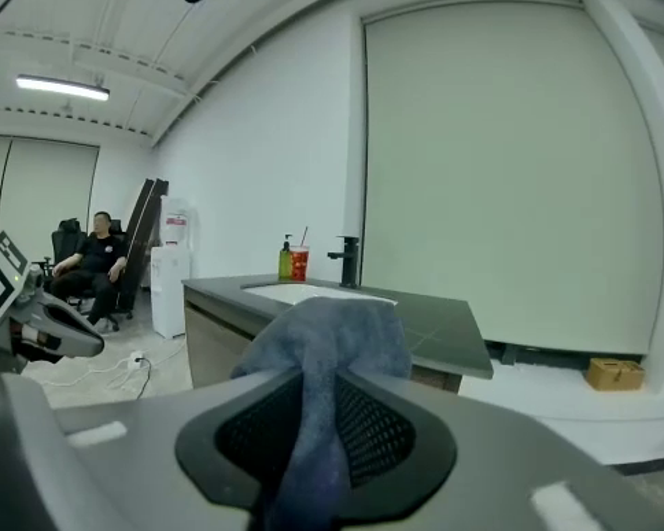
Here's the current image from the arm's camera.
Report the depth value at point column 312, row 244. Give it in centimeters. The camera is 100.3 centimeters from point column 312, row 244.
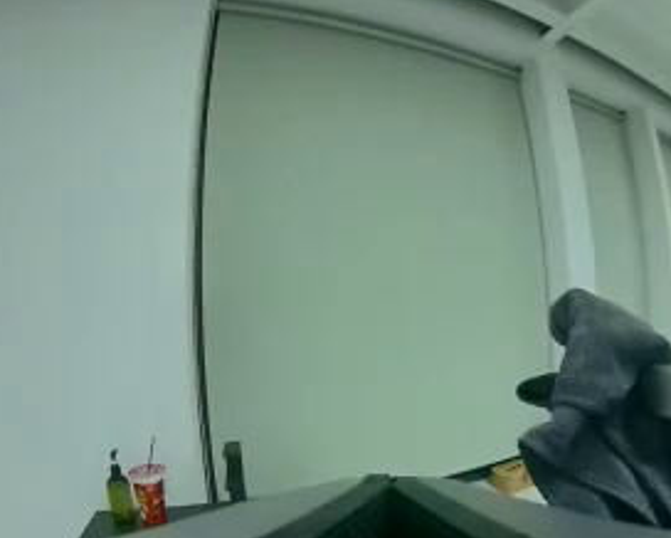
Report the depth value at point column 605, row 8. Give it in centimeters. The camera is 143.8 centimeters from point column 605, row 8.
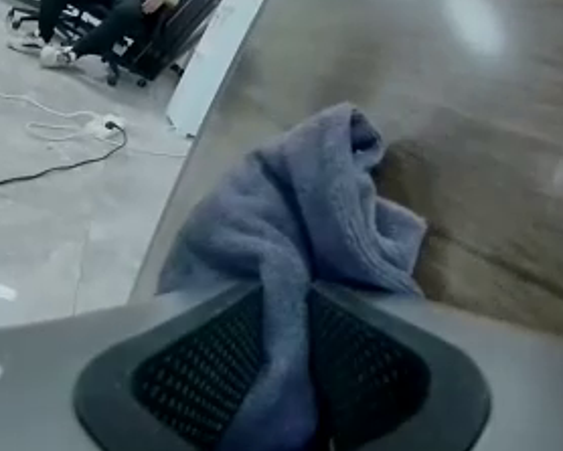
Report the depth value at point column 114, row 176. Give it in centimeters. The camera is 86.5 centimeters from point column 114, row 176.
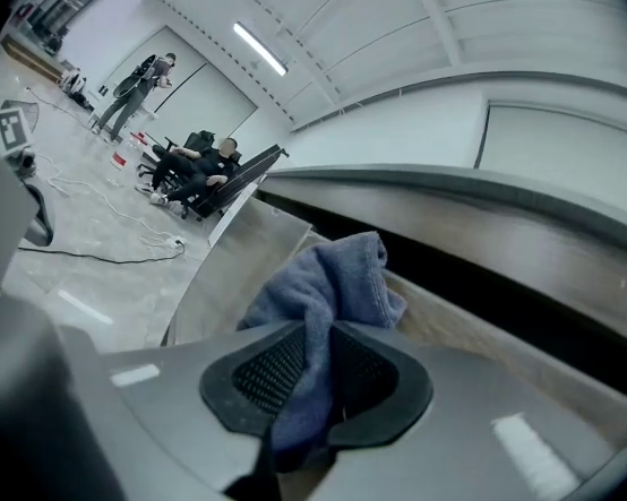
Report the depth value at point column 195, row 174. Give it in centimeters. The camera is 158.6 centimeters from point column 195, row 174.
